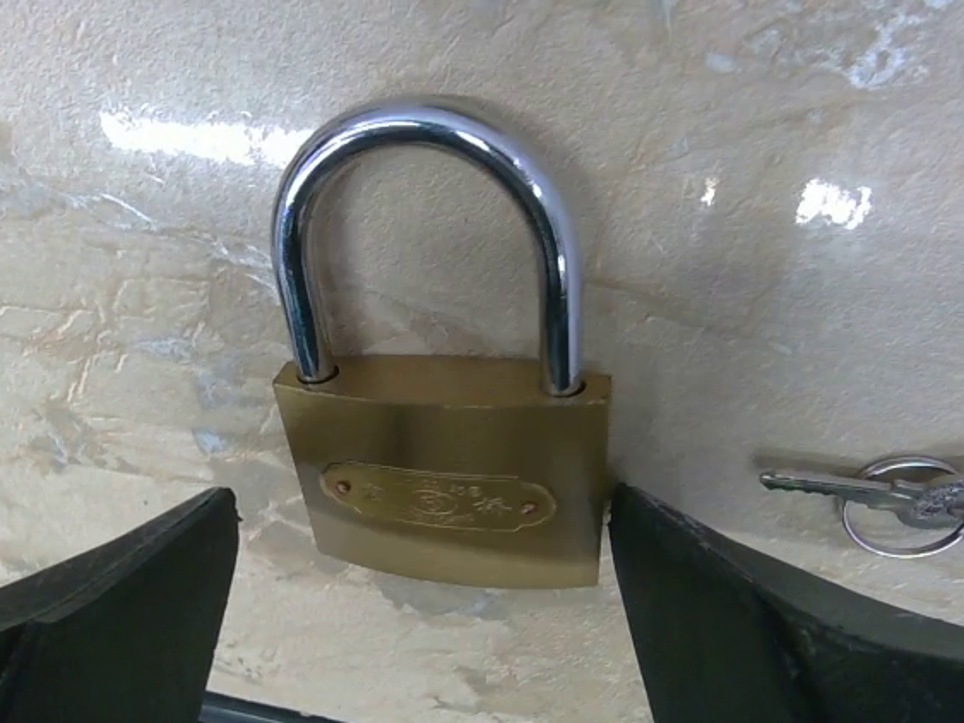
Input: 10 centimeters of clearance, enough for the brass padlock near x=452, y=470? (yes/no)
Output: Yes
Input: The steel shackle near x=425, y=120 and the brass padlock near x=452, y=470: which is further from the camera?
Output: The brass padlock
